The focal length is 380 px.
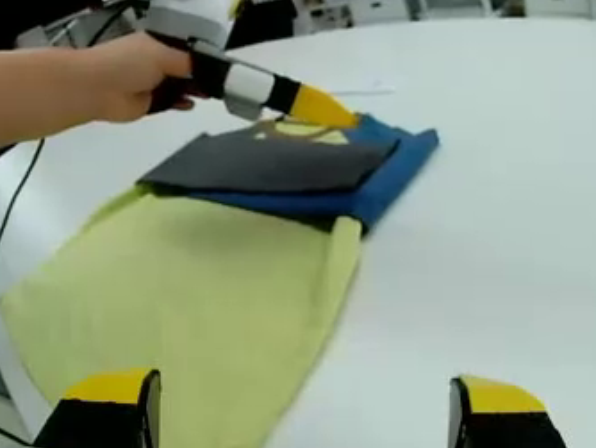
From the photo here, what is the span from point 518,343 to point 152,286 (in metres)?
0.260

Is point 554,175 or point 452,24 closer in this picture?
point 554,175

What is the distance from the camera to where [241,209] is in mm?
347

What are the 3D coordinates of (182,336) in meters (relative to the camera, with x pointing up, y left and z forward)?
(-0.075, 0.075, 0.235)

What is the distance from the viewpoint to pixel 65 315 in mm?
288

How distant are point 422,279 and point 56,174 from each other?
0.774m

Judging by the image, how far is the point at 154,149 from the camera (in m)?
0.594

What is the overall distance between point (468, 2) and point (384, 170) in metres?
2.161

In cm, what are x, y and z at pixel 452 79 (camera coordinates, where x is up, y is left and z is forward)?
(20.5, -22.4, 48.5)

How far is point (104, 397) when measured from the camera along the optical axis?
8.3 cm

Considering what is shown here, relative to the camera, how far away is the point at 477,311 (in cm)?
18.4

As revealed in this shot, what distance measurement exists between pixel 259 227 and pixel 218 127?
0.321m

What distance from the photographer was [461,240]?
0.228 m

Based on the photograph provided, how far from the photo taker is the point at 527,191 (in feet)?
0.797

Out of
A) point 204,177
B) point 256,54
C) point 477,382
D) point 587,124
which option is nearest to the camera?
point 477,382

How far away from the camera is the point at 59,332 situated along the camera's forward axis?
27.0cm

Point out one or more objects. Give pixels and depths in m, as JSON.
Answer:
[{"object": "dark panel", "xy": [266, 163], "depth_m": 0.403}, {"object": "white table", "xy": [595, 207], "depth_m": 0.203}]

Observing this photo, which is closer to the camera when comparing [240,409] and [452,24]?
[240,409]
